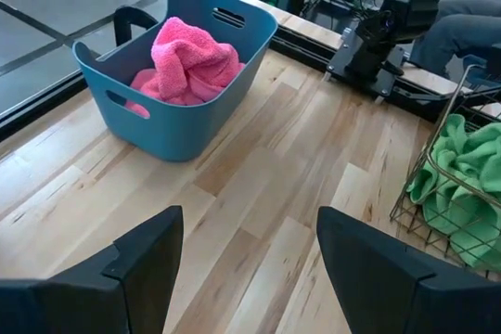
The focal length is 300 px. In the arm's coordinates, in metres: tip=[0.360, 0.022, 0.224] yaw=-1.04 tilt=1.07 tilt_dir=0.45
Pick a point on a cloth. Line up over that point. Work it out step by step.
Cloth: pixel (475, 156)
Where the gripper would land: below the picture
Error right in the picture: about 0.333 m
Error up in the picture: about 0.207 m
Picture right, in the arm's axes = (cos(yaw), sin(yaw)) = (cos(-1.04), sin(-1.04)) = (0.506, -0.862)
Picture up, in the arm's axes = (-sin(yaw), cos(yaw)) = (0.862, 0.506)
Move = error right * picture right + error up * picture up = 0.333 * (0.506, -0.862) + 0.207 * (0.862, 0.506) = (0.347, -0.182) m
New position = tip + move = (0.360, 0.022) + (0.347, -0.182) = (0.707, -0.160) m
Distance to move = sqrt(0.347^2 + (-0.182)^2) = 0.392 m
Lined up already (within 0.02 m)? 0.392 >= 0.02, so no
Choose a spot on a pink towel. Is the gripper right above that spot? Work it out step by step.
Pink towel: pixel (199, 66)
Where the gripper would land: below the picture
Error right in the picture: about -0.030 m
Error up in the picture: about 0.327 m
Picture right, in the arm's axes = (cos(yaw), sin(yaw)) = (cos(-1.04), sin(-1.04)) = (0.506, -0.862)
Picture up, in the arm's axes = (-sin(yaw), cos(yaw)) = (0.862, 0.506)
Move = error right * picture right + error up * picture up = -0.030 * (0.506, -0.862) + 0.327 * (0.862, 0.506) = (0.267, 0.191) m
New position = tip + move = (0.360, 0.022) + (0.267, 0.191) = (0.627, 0.213) m
Distance to move = sqrt(0.267^2 + 0.191^2) = 0.328 m
Lined up (within 0.02 m)? 0.328 >= 0.02, so no
